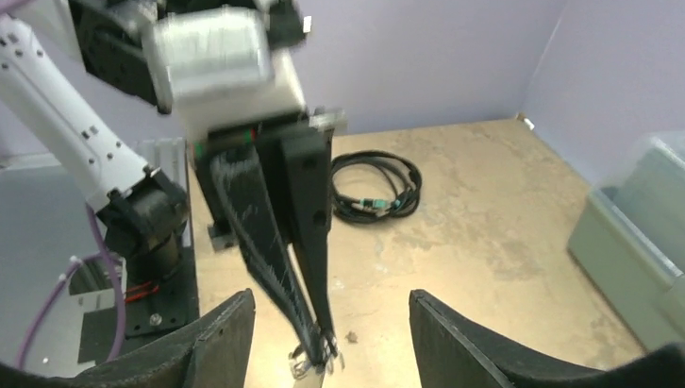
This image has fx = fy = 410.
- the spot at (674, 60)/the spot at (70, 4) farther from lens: the spot at (674, 60)
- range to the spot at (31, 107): 0.39 m
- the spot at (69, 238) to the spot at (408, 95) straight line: 0.64 m
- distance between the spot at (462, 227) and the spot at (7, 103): 0.60 m
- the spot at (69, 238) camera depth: 0.56 m
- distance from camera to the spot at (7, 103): 0.39 m
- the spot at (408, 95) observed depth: 0.84 m
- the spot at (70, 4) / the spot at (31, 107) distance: 0.18 m
